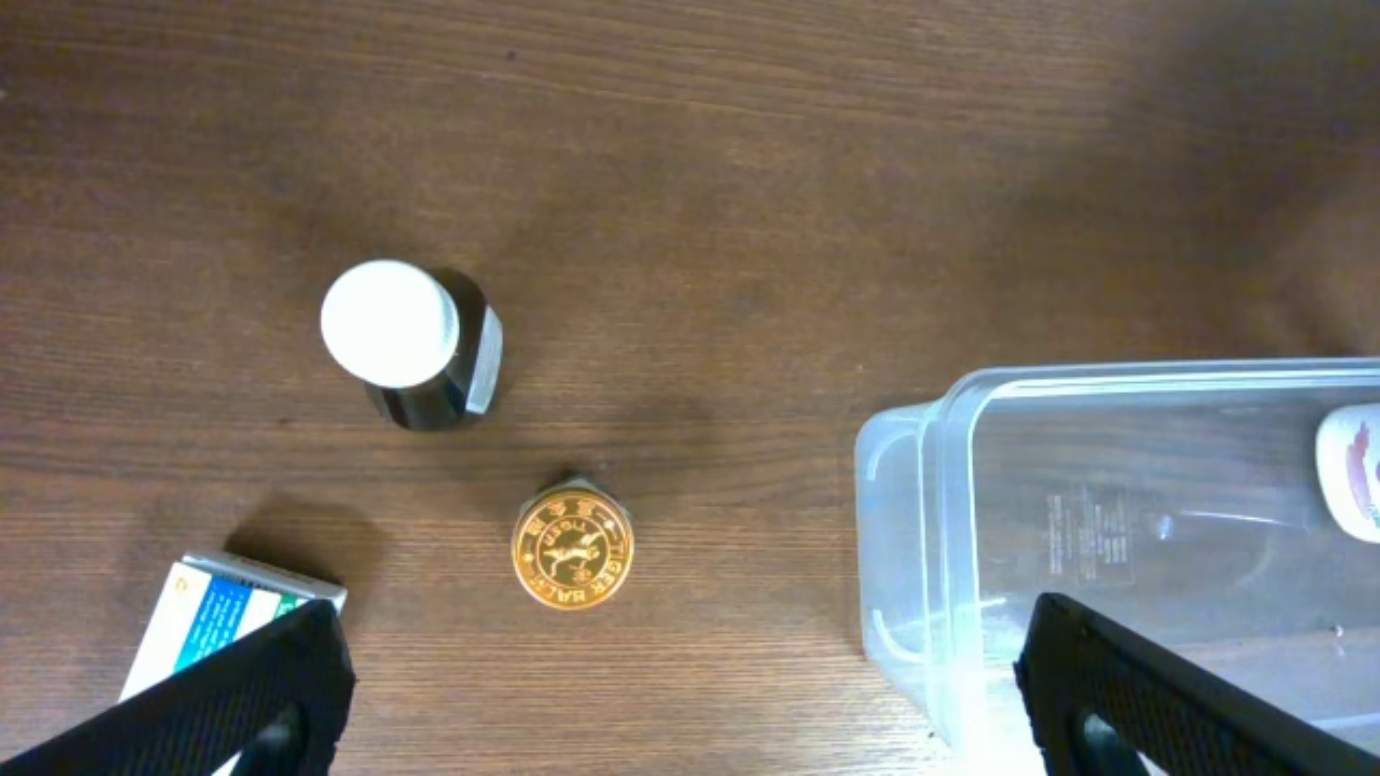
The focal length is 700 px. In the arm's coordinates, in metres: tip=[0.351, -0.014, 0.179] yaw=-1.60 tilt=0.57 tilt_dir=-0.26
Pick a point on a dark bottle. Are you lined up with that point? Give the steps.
Dark bottle: at (410, 322)
Going straight down, the gripper lands at: (625, 532)
Gap right in the image ≈ -0.057 m
Gap up in the image ≈ 0.056 m
Image right, in the arm's axes = (cos(yaw), sin(yaw)) = (cos(-1.60), sin(-1.60)) = (-0.029, -1.000)
Image up, in the arm's axes = (-sin(yaw), cos(yaw)) = (1.000, -0.029)
Move = gap right × image right + gap up × image up = -0.057 × (-0.029, -1.000) + 0.056 × (1.000, -0.029) = (0.058, 0.055) m
Goal = tip + move = (0.351, -0.014) + (0.058, 0.055) = (0.409, 0.041) m
Length of the move = √(0.058² + 0.055²) = 0.080 m
Lined up (within 0.02 m)? 0.080 ≥ 0.02, so no
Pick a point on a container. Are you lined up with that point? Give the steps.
Container: at (1105, 483)
Going straight down, the gripper lands at: (625, 532)
Gap right in the image ≈ 0.223 m
Gap up in the image ≈ 0.015 m
Image right, in the arm's axes = (cos(yaw), sin(yaw)) = (cos(-1.60), sin(-1.60)) = (-0.029, -1.000)
Image up, in the arm's axes = (-sin(yaw), cos(yaw)) = (1.000, -0.029)
Move = gap right × image right + gap up × image up = 0.223 × (-0.029, -1.000) + 0.015 × (1.000, -0.029) = (0.009, -0.223) m
Goal = tip + move = (0.351, -0.014) + (0.009, -0.223) = (0.360, -0.237) m
Length of the move = √(0.009² + (-0.223)²) = 0.223 m
Lined up (within 0.02 m)? 0.223 ≥ 0.02, so no
